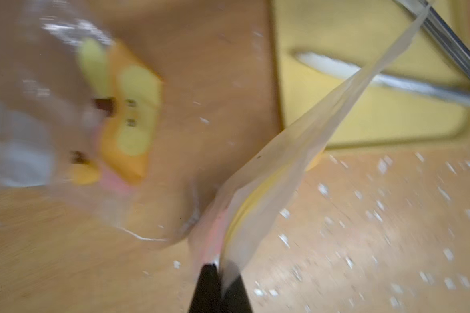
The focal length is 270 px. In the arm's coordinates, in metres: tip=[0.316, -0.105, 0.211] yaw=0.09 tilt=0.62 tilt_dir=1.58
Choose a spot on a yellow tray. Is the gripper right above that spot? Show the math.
Yellow tray: at (334, 15)
Going straight down, the gripper lands at: (203, 202)
Gap right in the picture: about 0.156 m
Gap up in the picture: about 0.204 m
Picture right, in the arm's axes = (cos(yaw), sin(yaw)) = (cos(0.09), sin(0.09)) = (0.996, 0.090)
Picture up, in the arm's axes = (-sin(yaw), cos(yaw)) = (-0.090, 0.996)
Move = gap right * picture right + gap up * picture up = 0.156 * (0.996, 0.090) + 0.204 * (-0.090, 0.996) = (0.137, 0.217) m
Target = tip + move = (0.316, -0.105) + (0.137, 0.217) = (0.453, 0.112) m
Distance to move = sqrt(0.137^2 + 0.217^2) = 0.257 m
Lined up (within 0.02 m)? 0.257 >= 0.02, so no
